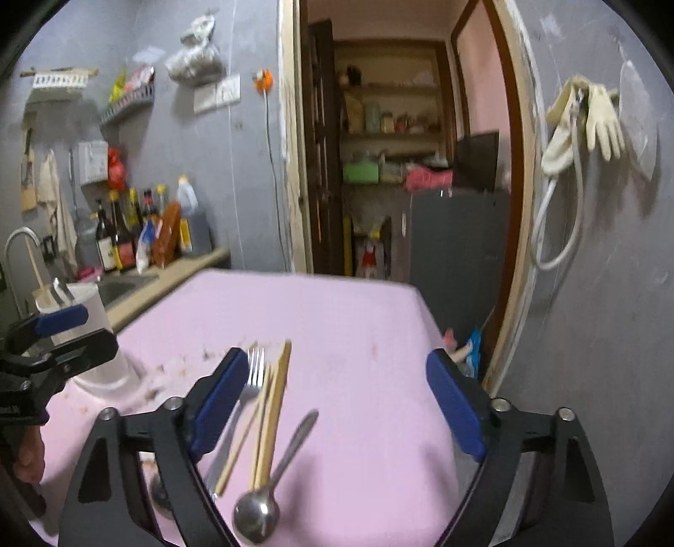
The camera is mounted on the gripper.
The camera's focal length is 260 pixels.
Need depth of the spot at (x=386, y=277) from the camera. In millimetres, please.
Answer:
1724 mm
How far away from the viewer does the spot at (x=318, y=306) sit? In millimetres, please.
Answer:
403 mm
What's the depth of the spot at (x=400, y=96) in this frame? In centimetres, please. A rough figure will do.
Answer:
156 cm
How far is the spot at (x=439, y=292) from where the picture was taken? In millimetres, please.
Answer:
1095 mm
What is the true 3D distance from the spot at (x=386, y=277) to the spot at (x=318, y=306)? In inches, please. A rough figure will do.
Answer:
54 in
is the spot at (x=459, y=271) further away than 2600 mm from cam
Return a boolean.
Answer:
false
